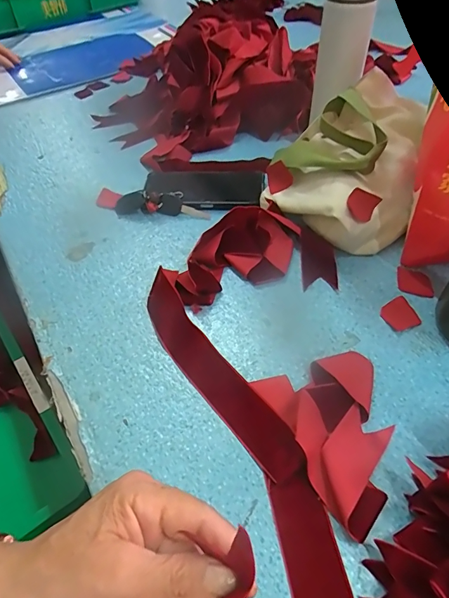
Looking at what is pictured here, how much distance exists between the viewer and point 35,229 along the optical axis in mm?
513

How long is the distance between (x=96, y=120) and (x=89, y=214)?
11.05 inches

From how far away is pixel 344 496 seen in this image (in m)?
0.277

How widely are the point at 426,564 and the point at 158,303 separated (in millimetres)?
305

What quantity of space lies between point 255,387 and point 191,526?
6.24 inches

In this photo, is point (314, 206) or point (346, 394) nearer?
point (346, 394)

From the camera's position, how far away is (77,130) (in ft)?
2.268

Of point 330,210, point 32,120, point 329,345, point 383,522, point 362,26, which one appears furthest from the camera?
point 32,120

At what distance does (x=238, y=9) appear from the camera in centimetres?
104.4

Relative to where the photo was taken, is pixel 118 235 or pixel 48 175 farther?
pixel 48 175

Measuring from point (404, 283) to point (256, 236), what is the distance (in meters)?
0.170

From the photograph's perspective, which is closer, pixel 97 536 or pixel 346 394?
pixel 97 536

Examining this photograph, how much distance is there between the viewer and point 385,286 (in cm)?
42.7

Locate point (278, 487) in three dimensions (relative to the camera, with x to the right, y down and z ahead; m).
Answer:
(0.041, 0.142, 0.297)

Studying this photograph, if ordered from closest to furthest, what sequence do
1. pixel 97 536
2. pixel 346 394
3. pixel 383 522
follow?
pixel 97 536, pixel 383 522, pixel 346 394

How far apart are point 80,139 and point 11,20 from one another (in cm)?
64.8

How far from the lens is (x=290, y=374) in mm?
360

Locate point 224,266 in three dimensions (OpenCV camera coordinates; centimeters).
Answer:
(0.0, -3.8, 45.0)

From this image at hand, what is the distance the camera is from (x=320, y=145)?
497 mm

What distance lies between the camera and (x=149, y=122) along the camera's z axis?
2.206 feet

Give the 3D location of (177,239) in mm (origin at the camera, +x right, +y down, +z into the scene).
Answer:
(-58, -74, 490)

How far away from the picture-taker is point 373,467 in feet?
0.988

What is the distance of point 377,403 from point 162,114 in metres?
0.572
